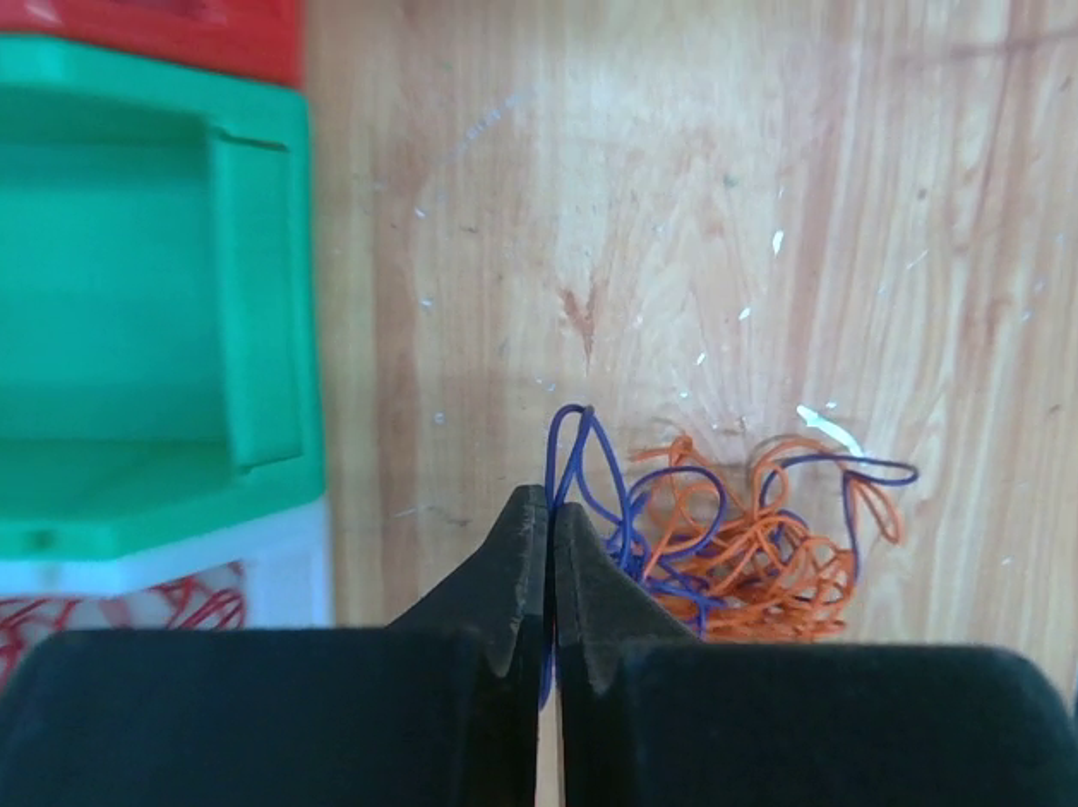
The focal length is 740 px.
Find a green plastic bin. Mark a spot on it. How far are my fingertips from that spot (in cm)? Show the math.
Where the fingertips would meet: at (551, 511), depth ≈ 14.9 cm
Green plastic bin: at (69, 369), depth ≈ 24.9 cm
Ahead = object depth - fingertip depth = 24.9 - 14.9 = 10.0 cm
Right of the fingertips ≈ -16.4 cm
Down from the fingertips ≈ -3.5 cm
Total distance = √(ahead² + right² + down²) = √(10.0² + (-16.4)² + (-3.5)²) = 19.5 cm
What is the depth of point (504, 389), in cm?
25.8
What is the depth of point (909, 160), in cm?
24.5
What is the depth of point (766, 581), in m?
0.265
